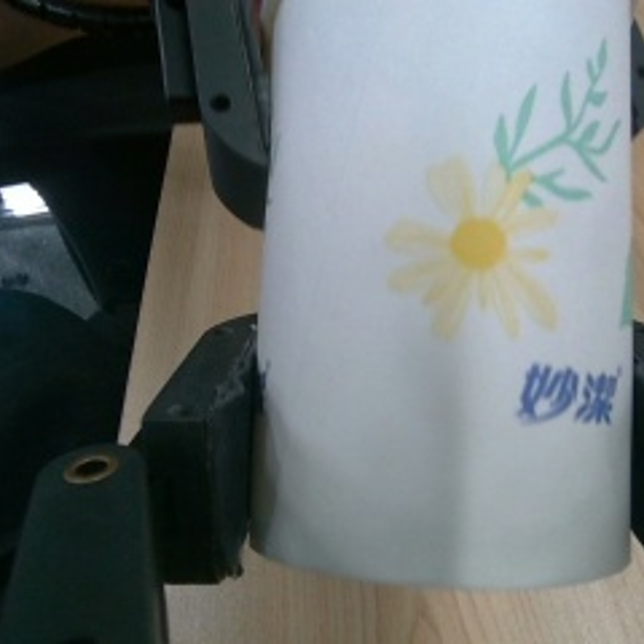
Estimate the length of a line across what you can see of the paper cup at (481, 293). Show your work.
True size ≈ 4.7 cm
Endpoints: (264, 293), (629, 293)
Apparent size = 629 - 264 = 365 px
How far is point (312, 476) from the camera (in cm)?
7.0
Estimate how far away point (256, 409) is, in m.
0.078
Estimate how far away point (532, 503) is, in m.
0.067
